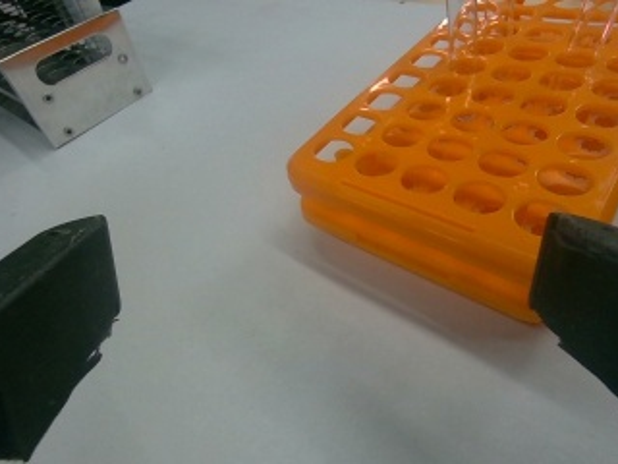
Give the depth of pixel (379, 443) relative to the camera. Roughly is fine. The camera is 15 centimetres from pixel (379, 443).
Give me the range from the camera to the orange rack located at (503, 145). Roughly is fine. 18 centimetres, roughly.
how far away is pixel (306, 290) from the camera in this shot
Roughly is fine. It's about 20 centimetres away.
